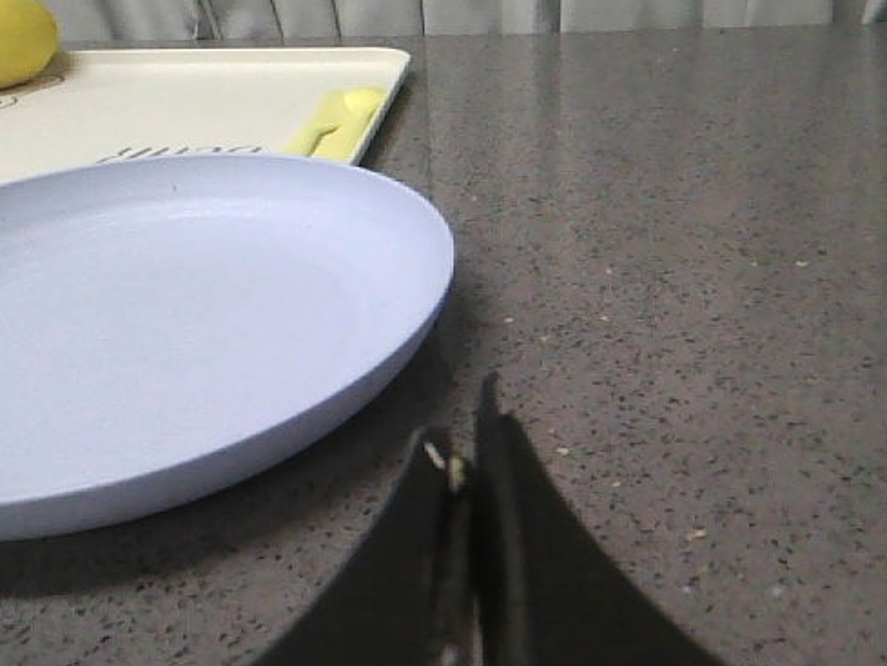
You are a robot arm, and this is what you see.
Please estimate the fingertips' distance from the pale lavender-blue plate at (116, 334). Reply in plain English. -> Distance from the fingertips to the pale lavender-blue plate at (116, 334): 230 mm.
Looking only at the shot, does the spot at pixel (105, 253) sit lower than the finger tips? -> No.
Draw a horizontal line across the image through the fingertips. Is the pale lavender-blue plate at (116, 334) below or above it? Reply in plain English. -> The pale lavender-blue plate at (116, 334) appears above the fingertips in the image.
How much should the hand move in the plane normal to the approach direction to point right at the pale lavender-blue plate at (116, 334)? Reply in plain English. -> Shift 121 mm to the left and 67 mm down.
